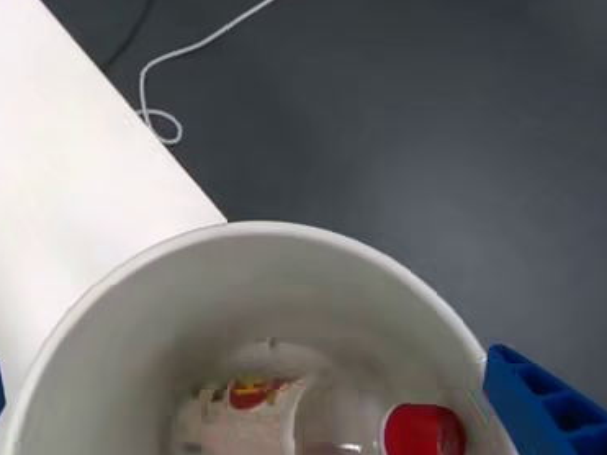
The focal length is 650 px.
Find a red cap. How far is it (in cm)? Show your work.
Pixel: (409, 439)
Edge pixels: (383, 440), (465, 440)
Size in pixels = 465 - 383 = 82 px
True size ≈ 3.8 cm
Distance = focal length · true size / size in pixels = 650 · 3.8 / 82 = 30.1 cm
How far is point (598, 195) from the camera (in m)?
1.264
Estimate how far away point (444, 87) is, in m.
1.379
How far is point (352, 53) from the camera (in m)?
1.429
